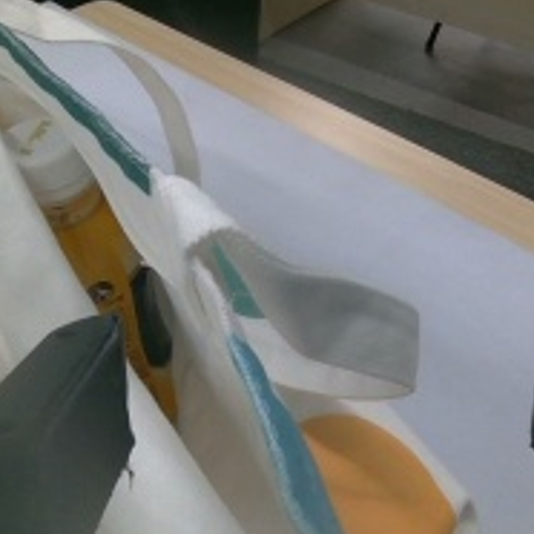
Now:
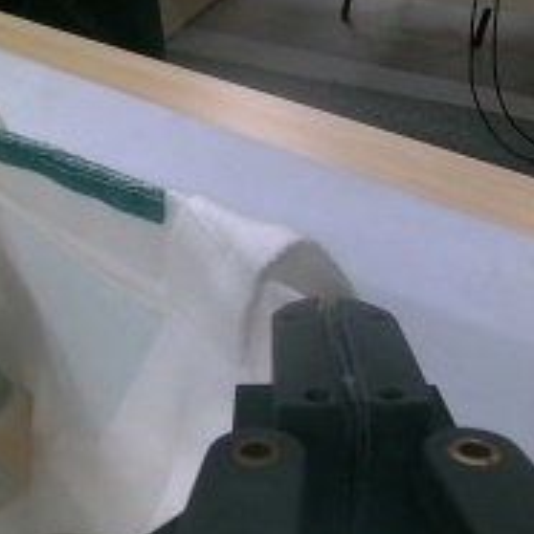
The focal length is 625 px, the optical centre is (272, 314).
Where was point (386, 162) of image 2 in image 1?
[483, 205]
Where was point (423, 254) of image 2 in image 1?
[512, 291]
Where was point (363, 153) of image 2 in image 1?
[463, 195]
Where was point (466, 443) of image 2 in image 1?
on the gripper
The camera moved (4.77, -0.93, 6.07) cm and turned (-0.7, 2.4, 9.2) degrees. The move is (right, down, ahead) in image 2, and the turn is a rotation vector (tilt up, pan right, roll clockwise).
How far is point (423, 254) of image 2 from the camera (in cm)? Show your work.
In image 1: (512, 291)
Lens distortion: small
Without the rotation = (512, 291) rotated by (0.7, -2.4, -9.2) degrees = (475, 248)
Shift in x = 475 - 423 = 52 px
Pixels from centre = 475 - 272 = 203 px
Depth = (focal length * move right - pixels from centre * move ahead) / shift = (625 * 4.77 - 203 * 6.07) / 52 = (2981.25 - 1232.21) / 52 = 1749.04 / 52 = 33.6 cm
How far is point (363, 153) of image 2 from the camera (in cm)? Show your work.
In image 1: (463, 195)
Lens distortion: small
Without the rotation = (463, 195) rotated by (0.7, -2.4, -9.2) degrees = (414, 162)
Shift in x = 414 - 363 = 51 px
Pixels from centre = 414 - 272 = 142 px
Depth = (focal length * move right - pixels from centre * move ahead) / shift = (625 * 4.77 - 142 * 6.07) / 51 = (2981.25 - 861.94) / 51 = 2119.31 / 51 = 41.6 cm
